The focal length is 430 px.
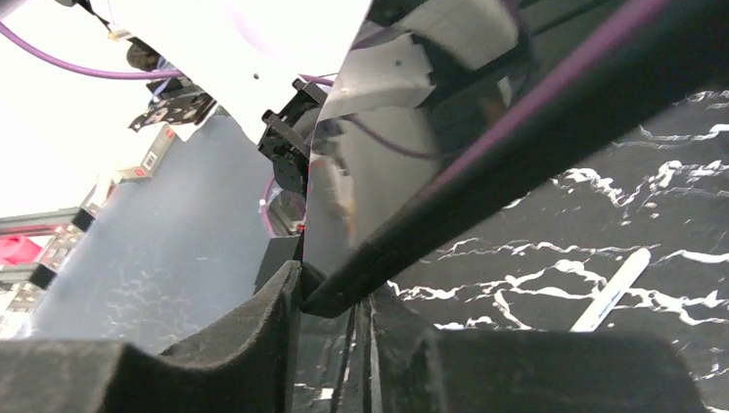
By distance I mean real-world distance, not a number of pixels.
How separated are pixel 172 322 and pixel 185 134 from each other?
0.40m

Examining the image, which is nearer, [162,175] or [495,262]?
[495,262]

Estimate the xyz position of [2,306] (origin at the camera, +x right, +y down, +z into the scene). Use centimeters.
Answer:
(-54.8, 15.1, 61.2)

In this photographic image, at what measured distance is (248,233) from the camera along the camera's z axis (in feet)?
1.73

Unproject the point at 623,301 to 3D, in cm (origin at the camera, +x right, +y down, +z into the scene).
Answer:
(19.9, 7.4, 32.8)

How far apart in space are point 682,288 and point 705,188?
10.3 cm

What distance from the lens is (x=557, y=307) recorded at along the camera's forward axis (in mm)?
341

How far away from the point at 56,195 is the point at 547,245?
2.748 ft

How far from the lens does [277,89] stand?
0.39m

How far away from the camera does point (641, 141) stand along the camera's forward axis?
1.380 feet

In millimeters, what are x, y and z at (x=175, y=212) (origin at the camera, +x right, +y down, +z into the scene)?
(-278, 9, 613)

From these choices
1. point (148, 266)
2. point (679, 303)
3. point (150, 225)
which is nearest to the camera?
point (679, 303)

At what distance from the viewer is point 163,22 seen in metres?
0.36

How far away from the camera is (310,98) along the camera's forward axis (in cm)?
39.7

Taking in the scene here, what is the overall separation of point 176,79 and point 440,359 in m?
1.00

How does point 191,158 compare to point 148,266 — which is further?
point 191,158

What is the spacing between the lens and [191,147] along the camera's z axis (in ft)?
2.38

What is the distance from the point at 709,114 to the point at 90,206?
2.779ft

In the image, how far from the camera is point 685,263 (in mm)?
332

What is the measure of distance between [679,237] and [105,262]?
2.232 ft

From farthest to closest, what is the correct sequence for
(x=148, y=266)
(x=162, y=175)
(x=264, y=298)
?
(x=162, y=175)
(x=148, y=266)
(x=264, y=298)

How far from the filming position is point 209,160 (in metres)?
0.68

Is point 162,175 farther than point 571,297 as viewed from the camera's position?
Yes
